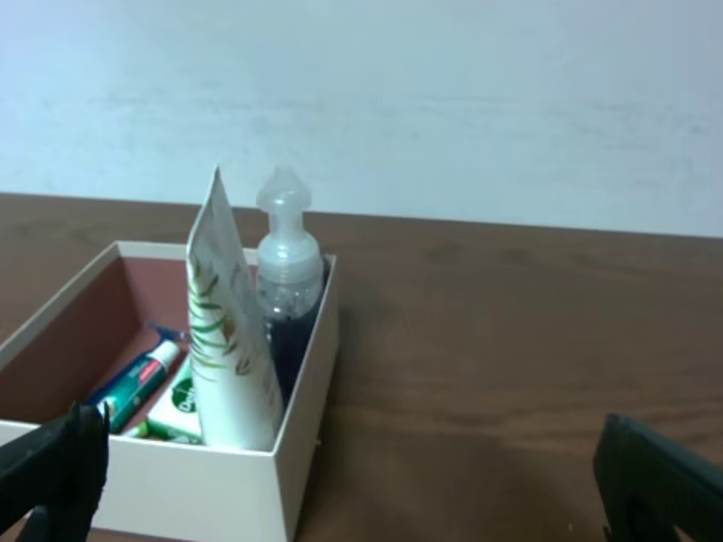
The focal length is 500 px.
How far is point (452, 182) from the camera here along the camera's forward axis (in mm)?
608

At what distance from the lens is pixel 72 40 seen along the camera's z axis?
0.57m

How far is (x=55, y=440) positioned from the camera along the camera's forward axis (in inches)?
3.10

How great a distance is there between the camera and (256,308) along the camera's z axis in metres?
0.24

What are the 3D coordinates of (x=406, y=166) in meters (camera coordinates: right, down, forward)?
(0.055, -0.127, 0.602)

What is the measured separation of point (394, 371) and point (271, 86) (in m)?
0.36

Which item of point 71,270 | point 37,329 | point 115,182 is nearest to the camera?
point 37,329

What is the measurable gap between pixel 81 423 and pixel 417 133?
0.54m

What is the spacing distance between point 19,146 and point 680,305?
820mm

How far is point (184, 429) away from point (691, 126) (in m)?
0.59

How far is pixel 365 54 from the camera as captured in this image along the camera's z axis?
541 mm

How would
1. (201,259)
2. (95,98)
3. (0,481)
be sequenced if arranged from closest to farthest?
(0,481) < (201,259) < (95,98)

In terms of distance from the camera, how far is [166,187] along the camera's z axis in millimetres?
659

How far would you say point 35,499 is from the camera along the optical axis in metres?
0.07

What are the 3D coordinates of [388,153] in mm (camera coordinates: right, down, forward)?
(32, -140, 596)

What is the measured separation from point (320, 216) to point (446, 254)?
6.98 inches

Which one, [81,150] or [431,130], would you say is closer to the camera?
[431,130]

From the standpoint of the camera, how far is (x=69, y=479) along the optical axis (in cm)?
8.3

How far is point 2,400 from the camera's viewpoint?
29.7 centimetres

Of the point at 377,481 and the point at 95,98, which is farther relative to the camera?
the point at 95,98

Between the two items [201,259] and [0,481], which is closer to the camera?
[0,481]

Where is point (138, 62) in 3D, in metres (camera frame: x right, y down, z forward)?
(-0.262, -0.246, 0.573)

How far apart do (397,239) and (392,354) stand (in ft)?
0.67
